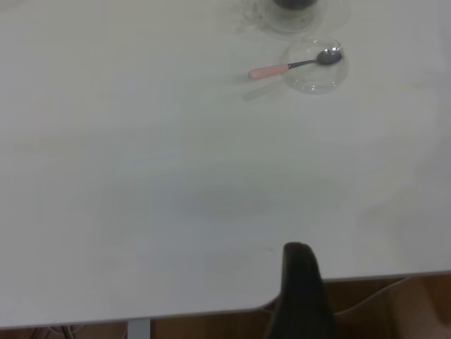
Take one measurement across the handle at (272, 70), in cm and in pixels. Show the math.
True size ≈ 5.5 cm
Endpoints: (248, 75), (289, 67)
Apparent size = √((289 - 248)² + (75 - 67)²) = 42 px
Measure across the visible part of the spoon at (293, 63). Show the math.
True size ≈ 12.9 cm
Endpoints: (248, 74), (342, 53)
Apparent size = √((342 - 248)² + (74 - 53)²) = 96 px
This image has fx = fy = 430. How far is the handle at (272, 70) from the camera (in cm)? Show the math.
Depth = focal length · true size / apparent size = 430 · 5.5 / 42 = 56.3 cm
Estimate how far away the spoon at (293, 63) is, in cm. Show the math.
Depth = focal length · true size / apparent size = 430 · 12.9 / 96 = 57.8 cm
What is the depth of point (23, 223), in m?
0.483
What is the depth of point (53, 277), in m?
0.457
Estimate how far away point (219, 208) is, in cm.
48.8
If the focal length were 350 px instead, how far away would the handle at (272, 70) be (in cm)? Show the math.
Depth = focal length · true size / apparent size = 350 · 5.5 / 42 = 45.8 cm
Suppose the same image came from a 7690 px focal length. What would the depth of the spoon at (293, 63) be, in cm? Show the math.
Depth = focal length · true size / apparent size = 7690 · 12.9 / 96 = 1033.3 cm
